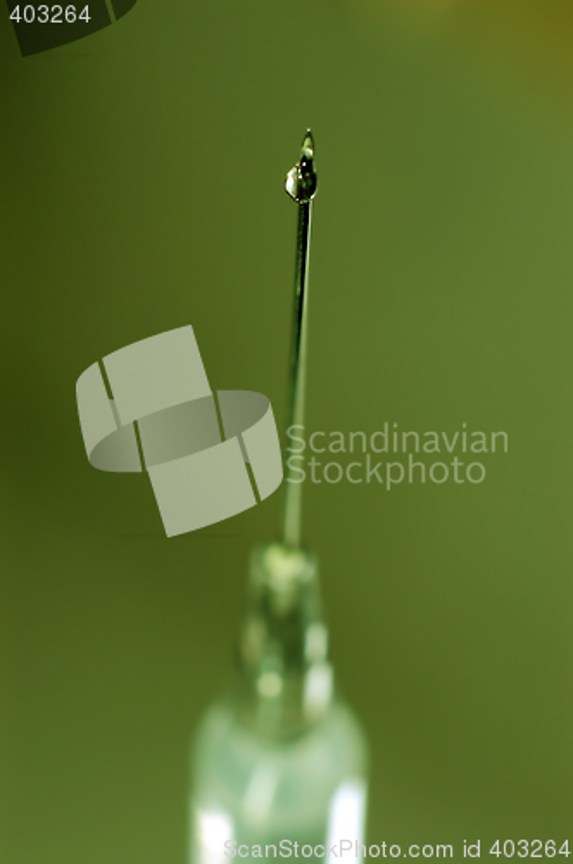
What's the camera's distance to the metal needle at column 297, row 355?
0.059 metres
